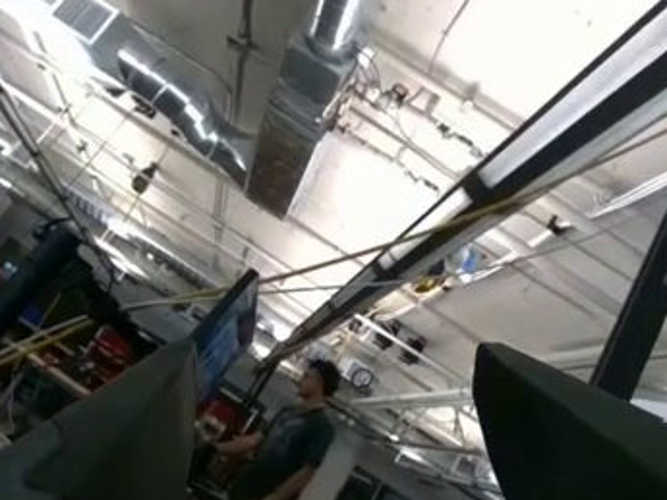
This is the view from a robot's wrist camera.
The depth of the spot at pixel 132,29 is 326.0 centimetres.
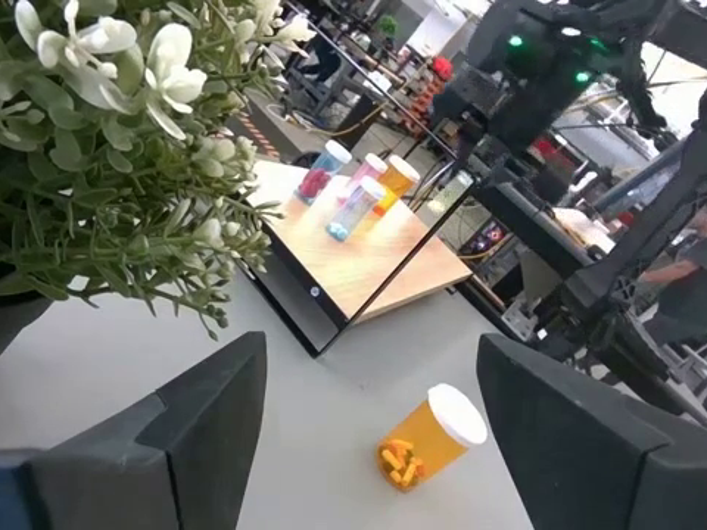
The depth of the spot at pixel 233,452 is 8.0 centimetres.
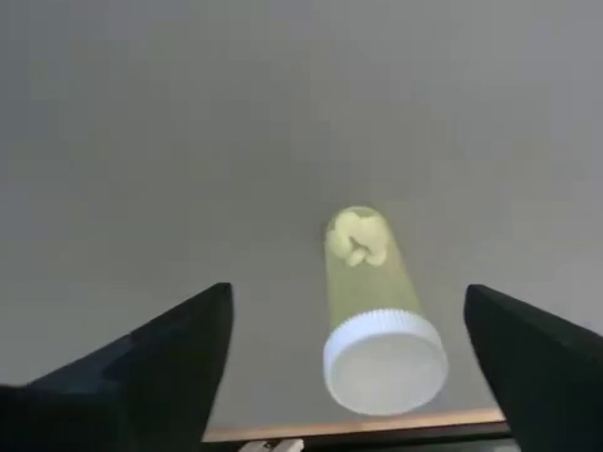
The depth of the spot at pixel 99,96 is 15.4 centimetres.
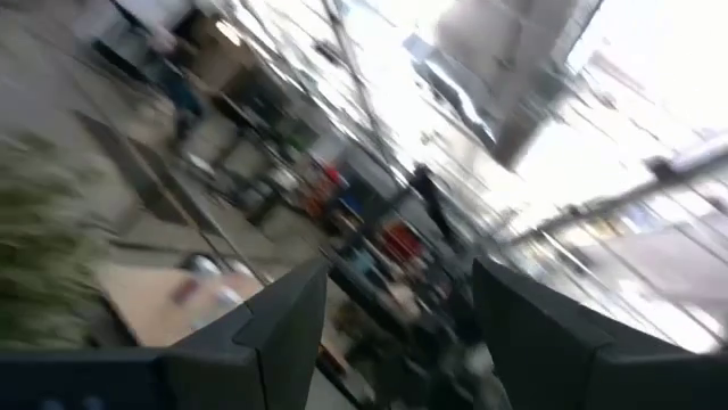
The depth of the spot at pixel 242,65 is 427.6 centimetres.
